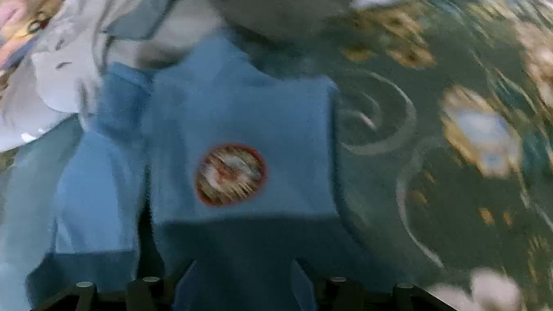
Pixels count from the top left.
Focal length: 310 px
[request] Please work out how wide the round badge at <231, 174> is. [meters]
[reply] 0.058 meters
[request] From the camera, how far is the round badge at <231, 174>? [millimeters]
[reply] 238 millimeters
